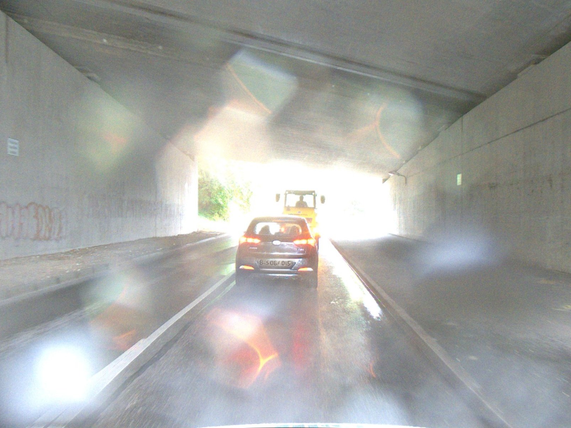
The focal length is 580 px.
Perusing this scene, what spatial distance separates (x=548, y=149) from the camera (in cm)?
1523

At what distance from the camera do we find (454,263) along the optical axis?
54.5 feet

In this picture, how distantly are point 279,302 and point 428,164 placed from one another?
854 inches

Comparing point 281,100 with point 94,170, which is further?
point 281,100

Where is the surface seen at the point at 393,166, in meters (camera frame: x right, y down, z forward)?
(7.74, -3.26, 41.04)

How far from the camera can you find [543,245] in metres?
15.5

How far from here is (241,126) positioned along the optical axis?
29.3 m

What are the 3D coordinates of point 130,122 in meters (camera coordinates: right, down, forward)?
(-6.66, -3.74, 24.82)

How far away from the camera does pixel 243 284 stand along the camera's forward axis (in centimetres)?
1115

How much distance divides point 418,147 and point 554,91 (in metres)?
18.5

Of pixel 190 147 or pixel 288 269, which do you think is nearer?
pixel 288 269

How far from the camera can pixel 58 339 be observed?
690 cm

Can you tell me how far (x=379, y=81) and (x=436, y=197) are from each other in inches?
330

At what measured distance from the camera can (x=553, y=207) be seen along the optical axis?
1490 centimetres

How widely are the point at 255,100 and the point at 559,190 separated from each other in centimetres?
1291

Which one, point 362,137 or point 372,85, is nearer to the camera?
point 372,85

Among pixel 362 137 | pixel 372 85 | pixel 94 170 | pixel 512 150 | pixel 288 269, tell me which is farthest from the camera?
pixel 362 137

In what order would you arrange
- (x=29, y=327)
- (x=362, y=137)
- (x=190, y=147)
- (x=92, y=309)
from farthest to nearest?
(x=190, y=147), (x=362, y=137), (x=92, y=309), (x=29, y=327)

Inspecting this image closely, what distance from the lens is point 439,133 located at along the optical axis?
91.3 ft

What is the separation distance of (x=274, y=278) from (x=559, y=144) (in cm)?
844

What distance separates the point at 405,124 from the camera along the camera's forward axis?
90.2 feet

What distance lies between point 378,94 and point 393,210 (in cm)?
1967

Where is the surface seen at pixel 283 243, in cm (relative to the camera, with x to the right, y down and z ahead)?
(-3, 55, 1124)
